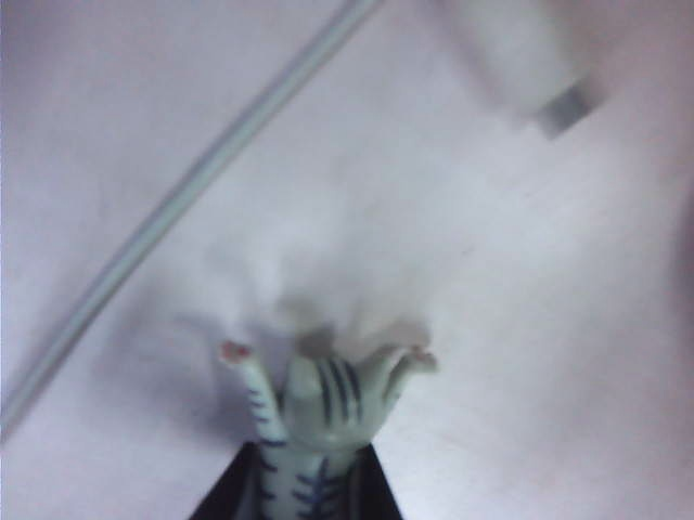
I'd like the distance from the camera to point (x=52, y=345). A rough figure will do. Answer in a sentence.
The distance from the camera to point (x=52, y=345) is 10 cm.
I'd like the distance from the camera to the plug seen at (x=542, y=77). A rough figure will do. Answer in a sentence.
The distance from the camera to the plug seen at (x=542, y=77) is 8 cm.
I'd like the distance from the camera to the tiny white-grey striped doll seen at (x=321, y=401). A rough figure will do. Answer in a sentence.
The distance from the camera to the tiny white-grey striped doll seen at (x=321, y=401) is 9 cm.
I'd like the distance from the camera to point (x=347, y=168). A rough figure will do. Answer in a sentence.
The distance from the camera to point (x=347, y=168) is 9 cm.
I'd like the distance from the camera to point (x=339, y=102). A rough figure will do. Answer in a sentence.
The distance from the camera to point (x=339, y=102) is 9 cm.
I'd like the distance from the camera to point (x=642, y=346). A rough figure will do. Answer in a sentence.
The distance from the camera to point (x=642, y=346) is 11 cm.
